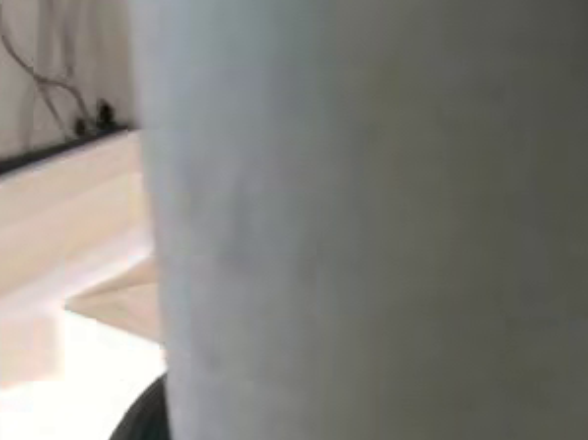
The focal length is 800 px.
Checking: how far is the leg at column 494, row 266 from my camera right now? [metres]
0.045m

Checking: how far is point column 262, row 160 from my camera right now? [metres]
0.046m

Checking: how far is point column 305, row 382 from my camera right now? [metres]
0.050m

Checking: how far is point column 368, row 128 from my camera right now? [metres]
0.043m

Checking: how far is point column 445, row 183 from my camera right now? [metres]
0.044m

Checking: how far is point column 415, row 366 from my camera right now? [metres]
0.047m

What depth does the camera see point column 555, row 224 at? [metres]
0.044m

